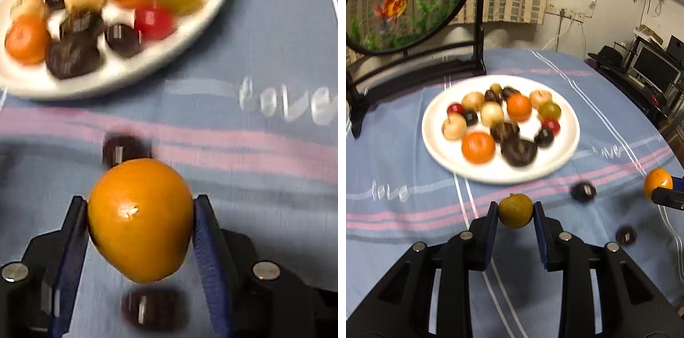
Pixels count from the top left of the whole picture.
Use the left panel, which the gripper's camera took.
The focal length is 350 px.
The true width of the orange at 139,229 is 34 millimeters.
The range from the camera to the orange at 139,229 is 103 millimeters.
